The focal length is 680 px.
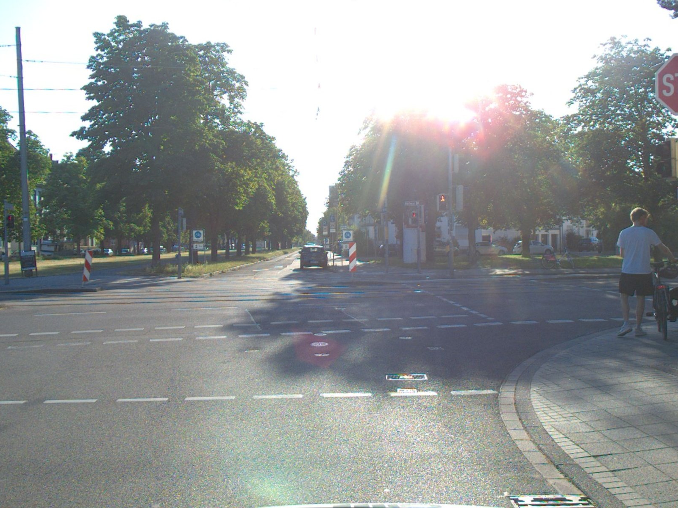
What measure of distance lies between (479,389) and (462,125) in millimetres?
27071

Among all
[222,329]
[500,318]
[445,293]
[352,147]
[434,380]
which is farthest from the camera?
[352,147]

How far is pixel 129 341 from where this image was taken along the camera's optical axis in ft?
36.4

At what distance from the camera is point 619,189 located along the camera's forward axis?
32.8 metres

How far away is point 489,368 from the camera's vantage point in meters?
8.49

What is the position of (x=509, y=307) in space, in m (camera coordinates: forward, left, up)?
(14.90, -3.73, -1.11)

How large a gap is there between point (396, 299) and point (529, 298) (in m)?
3.23

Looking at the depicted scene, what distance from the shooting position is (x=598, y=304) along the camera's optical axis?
49.5ft

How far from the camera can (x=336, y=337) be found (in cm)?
1116

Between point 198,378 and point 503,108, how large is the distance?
2761cm

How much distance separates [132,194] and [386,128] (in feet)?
56.6

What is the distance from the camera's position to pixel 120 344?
1068 centimetres

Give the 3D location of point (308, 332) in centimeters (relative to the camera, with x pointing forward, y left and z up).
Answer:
(1155, 52, -127)

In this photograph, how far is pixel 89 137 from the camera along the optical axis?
3673cm

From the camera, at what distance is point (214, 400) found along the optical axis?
22.6 feet

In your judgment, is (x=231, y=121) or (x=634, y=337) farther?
(x=231, y=121)

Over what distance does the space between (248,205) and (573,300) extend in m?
53.4

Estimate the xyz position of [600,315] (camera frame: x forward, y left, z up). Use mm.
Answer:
(13212, -5079, -1142)

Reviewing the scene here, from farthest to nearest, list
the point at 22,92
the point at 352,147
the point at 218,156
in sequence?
the point at 352,147 > the point at 218,156 > the point at 22,92

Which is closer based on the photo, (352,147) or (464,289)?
(464,289)

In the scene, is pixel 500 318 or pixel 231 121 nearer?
pixel 500 318

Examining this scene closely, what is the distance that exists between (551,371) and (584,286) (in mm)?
12505

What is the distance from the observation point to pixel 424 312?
1426cm
